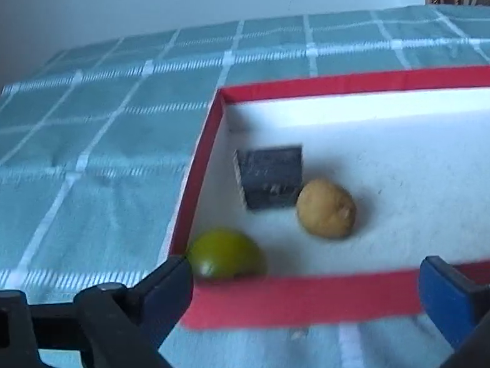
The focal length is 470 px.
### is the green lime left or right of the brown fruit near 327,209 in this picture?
left

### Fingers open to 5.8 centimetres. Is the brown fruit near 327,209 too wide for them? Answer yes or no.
no

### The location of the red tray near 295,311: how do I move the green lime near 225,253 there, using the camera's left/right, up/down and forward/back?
2.9 centimetres to the right / 2.2 centimetres down / 0.6 centimetres back

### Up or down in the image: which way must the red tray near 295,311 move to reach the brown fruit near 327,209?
up

